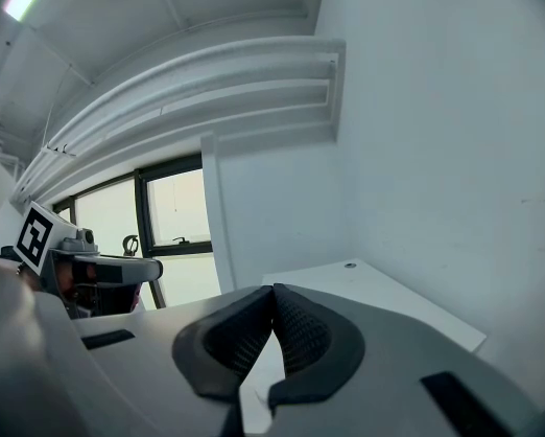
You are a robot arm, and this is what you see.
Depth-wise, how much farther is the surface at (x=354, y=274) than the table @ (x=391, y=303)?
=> Approx. 11.2 in
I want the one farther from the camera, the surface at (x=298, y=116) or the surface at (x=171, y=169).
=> The surface at (x=171, y=169)
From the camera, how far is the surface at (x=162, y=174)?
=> Approx. 52.2 in
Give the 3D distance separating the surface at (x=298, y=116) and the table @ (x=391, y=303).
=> Approx. 49.9 in
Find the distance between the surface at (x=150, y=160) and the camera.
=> Approx. 47.8 in
